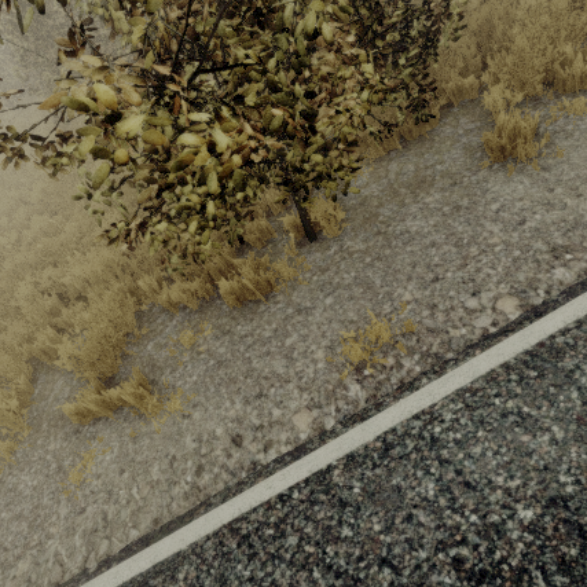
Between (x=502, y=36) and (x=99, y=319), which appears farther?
(x=502, y=36)

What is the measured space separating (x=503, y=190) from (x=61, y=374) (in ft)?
18.4

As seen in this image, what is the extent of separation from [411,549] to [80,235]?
7.26 metres

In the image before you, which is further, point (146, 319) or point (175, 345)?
point (146, 319)

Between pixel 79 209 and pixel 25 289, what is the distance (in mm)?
2419

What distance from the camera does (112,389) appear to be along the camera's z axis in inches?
178

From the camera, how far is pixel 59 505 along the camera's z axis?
162 inches

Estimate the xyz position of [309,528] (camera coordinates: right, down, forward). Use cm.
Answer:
(11, 165, 294)

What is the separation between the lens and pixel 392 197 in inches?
209

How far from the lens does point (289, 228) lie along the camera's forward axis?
5327 millimetres

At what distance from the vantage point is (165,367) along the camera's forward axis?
4846mm

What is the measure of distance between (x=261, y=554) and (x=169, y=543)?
829 millimetres

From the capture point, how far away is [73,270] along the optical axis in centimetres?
680

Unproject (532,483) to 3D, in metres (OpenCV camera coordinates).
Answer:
(1.46, 1.17, 2.62)

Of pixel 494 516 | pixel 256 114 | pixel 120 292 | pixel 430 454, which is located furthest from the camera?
pixel 120 292

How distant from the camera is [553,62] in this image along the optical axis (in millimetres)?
5482

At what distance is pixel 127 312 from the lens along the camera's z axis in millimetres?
5303

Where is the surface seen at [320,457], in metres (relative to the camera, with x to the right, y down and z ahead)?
(0.21, 1.27, 3.29)

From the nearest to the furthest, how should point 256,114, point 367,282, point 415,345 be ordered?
point 256,114
point 415,345
point 367,282

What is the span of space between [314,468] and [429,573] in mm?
1058

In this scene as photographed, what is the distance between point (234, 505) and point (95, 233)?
5.31m

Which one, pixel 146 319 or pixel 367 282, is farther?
pixel 146 319

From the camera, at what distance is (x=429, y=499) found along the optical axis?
277 centimetres
